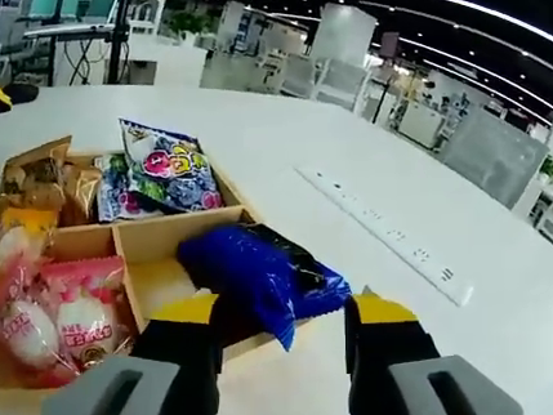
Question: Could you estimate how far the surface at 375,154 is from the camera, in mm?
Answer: Roughly 589 mm from the viewpoint.

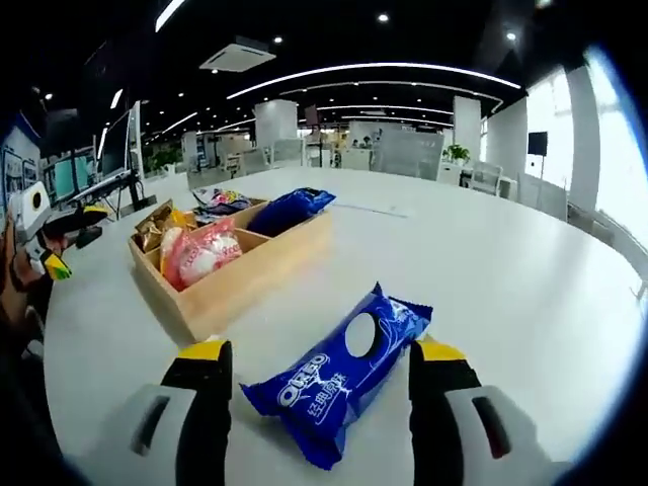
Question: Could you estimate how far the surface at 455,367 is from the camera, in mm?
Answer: Roughly 68 mm from the viewpoint.

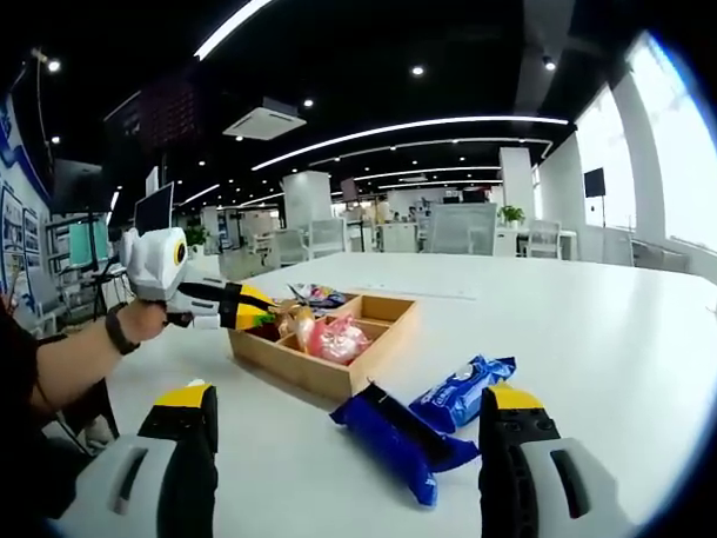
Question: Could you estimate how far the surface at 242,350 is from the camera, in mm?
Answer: Roughly 293 mm from the viewpoint.

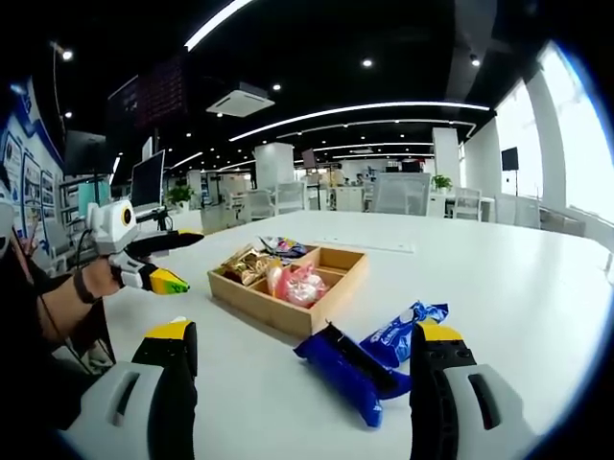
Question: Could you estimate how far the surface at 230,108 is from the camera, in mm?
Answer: Roughly 2944 mm from the viewpoint.

